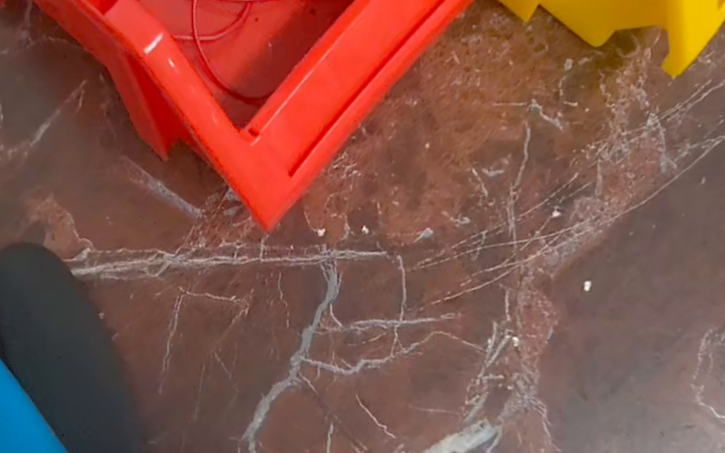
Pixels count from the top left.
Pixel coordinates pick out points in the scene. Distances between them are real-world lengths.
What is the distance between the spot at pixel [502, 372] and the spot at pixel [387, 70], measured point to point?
0.100 m
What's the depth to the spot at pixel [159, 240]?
0.220 m
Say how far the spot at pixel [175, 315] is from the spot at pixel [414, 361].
0.084 m
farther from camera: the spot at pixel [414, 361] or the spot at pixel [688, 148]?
the spot at pixel [688, 148]
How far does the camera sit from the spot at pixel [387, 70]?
0.212 m
